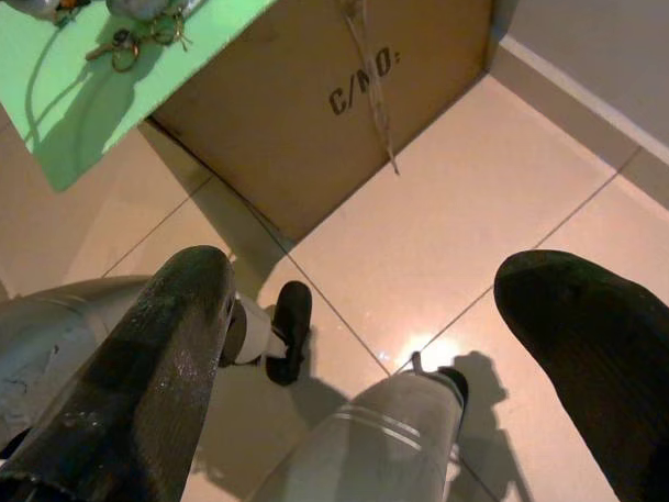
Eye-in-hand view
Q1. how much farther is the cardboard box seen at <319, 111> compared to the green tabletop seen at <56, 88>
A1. by 151 mm

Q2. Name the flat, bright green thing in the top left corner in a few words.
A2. A green tabletop or board

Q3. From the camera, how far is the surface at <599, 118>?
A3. Around 666 mm.

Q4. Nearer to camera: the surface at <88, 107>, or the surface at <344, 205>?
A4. The surface at <88, 107> is closer.

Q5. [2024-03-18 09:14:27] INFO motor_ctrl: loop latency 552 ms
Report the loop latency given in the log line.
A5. 552 ms

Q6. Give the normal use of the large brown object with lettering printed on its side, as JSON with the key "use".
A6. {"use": "storing or shipping goods"}

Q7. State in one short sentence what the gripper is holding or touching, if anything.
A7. The gripper is open and isn't holding anything.

